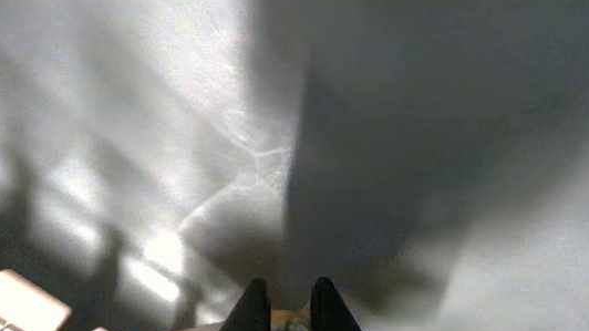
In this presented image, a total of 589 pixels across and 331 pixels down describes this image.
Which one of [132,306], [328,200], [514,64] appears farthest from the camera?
[132,306]

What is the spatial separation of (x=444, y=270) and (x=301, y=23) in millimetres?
83

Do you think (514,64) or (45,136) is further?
(45,136)

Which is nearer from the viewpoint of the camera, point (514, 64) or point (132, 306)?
point (514, 64)

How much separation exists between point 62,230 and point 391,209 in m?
0.11

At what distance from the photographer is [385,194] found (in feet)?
0.32

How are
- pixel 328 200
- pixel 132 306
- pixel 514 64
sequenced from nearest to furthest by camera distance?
pixel 514 64
pixel 328 200
pixel 132 306

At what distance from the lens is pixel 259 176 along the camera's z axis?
99 mm

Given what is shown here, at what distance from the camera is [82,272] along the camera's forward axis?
0.12 m

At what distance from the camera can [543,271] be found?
0.10 metres

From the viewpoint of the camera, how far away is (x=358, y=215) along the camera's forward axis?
0.336ft

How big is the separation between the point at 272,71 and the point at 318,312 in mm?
54

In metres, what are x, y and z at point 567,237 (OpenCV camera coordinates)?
(0.073, 0.019, 0.097)

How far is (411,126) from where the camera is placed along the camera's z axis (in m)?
0.09

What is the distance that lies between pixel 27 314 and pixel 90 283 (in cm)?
2.0

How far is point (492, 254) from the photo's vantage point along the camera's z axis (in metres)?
0.10

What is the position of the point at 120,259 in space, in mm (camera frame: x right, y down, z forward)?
(-62, 33, 124)

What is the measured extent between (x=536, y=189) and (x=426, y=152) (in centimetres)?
3.0

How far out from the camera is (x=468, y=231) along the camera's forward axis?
0.10m

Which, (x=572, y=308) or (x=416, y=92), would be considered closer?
(x=416, y=92)

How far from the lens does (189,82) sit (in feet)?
0.29

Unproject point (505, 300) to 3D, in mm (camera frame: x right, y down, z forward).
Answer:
(66, 42, 113)

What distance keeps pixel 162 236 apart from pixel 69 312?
41mm
